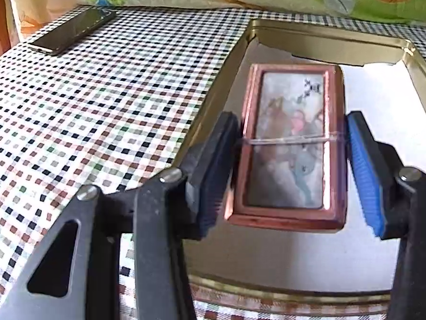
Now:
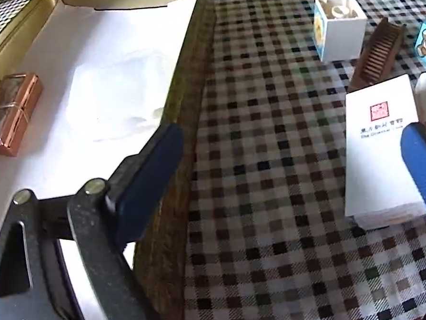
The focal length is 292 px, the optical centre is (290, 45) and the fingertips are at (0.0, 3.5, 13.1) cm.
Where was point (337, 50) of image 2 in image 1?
out of view
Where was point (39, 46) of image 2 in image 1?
[243, 72]
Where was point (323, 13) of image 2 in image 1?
out of view
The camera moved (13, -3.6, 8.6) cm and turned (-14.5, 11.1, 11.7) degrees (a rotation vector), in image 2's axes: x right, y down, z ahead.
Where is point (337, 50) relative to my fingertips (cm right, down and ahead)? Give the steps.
Same point in image 1: out of view, so can't triangulate
Estimated depth ≈ 21.6 cm
Right of the camera = (x - centre x) · depth / focal length = (337 - 290) · 21.6 / 292 = 3.5 cm
Down from the camera = (y - centre y) · depth / focal length = (50 - 45) · 21.6 / 292 = 0.4 cm
From the fingertips = (right, down, depth) - fingertips = (3.5, 0.4, 21.6) - (0.0, 3.5, 13.1) = (3.5, -3.1, 8.5) cm
If I closed now, would that point be between the fingertips? no
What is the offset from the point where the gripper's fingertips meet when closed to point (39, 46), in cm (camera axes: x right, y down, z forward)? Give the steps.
Same point in image 1: (243, 72)
Lens distortion: too large to triangulate
Estimated depth ≈ 20.6 cm
Right of the camera ≈ -24.5 cm
Down from the camera ≈ 0.1 cm
From the fingertips = (right, down, depth) - fingertips = (-24.5, 0.1, 20.6) - (0.0, 3.5, 13.1) = (-24.5, -3.4, 7.5) cm
If I closed now, would that point be between the fingertips? no
